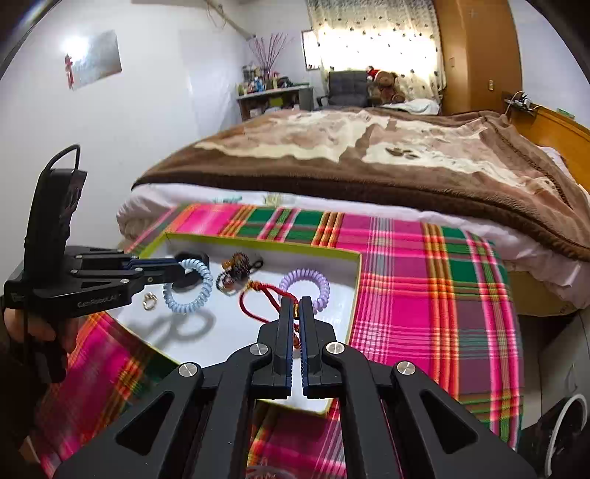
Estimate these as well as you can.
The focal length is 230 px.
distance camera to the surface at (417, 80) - 1.600 metres
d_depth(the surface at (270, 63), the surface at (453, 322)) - 1.823 metres
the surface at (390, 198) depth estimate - 0.399 metres
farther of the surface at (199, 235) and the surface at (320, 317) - the surface at (199, 235)
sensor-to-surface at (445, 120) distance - 1.141 metres
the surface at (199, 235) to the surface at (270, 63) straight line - 2.728 metres
